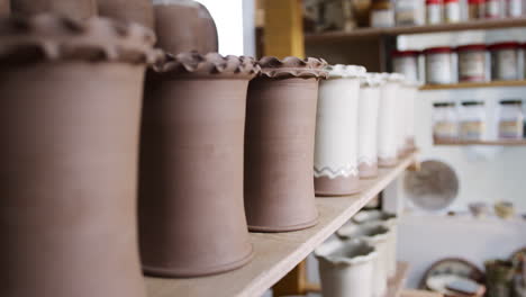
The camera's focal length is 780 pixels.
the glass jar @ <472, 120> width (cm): 7.5
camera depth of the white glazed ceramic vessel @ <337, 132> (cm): 107.5
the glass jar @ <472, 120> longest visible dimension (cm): 11.6
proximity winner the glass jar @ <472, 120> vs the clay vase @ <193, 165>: clay vase
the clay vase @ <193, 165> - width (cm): 9.7
